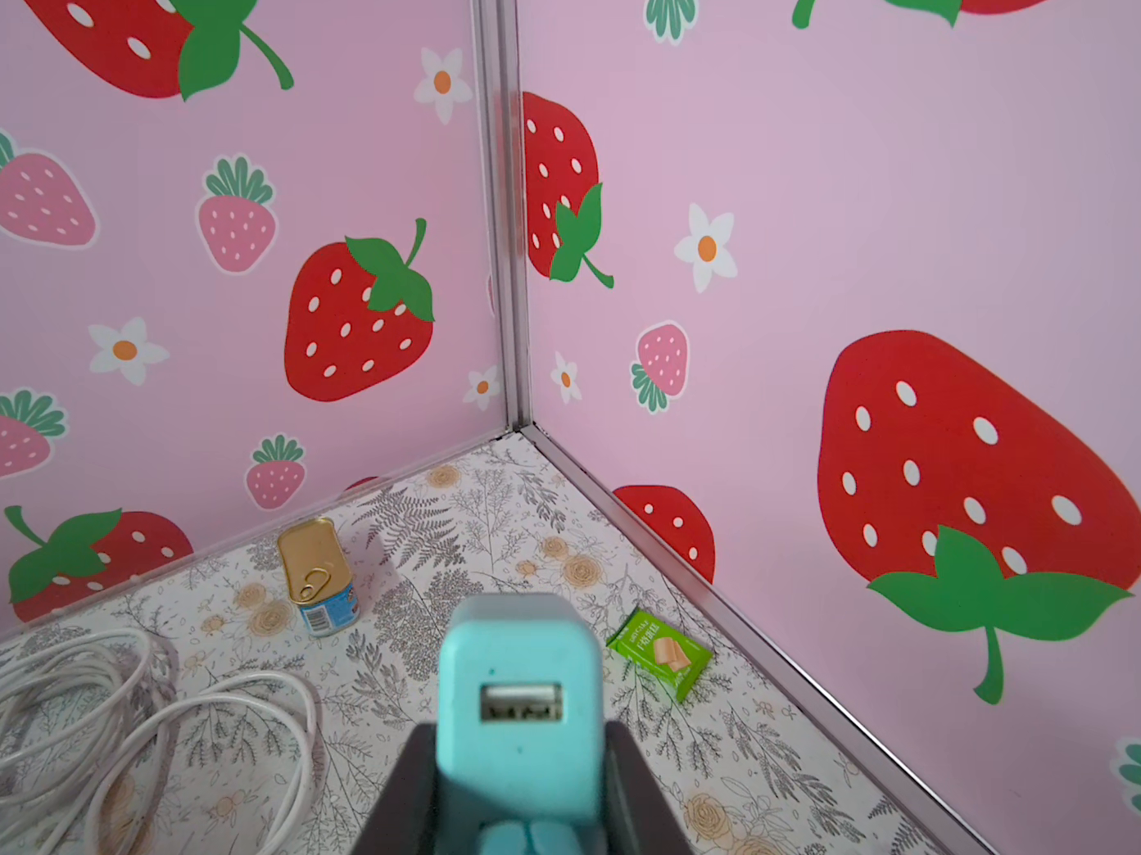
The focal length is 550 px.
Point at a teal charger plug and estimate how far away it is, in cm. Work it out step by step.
Pixel: (522, 741)
Opposite edges: (436, 761), (602, 759)
Apparent size = √((602 - 436)² + (761 - 759)²) = 166 px
True size ≈ 2.4 cm
Depth = focal length × true size / apparent size = 550 × 2.4 / 166 = 8.0 cm
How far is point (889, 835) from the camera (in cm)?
36.8
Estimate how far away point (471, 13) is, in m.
0.538
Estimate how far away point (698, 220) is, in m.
0.434
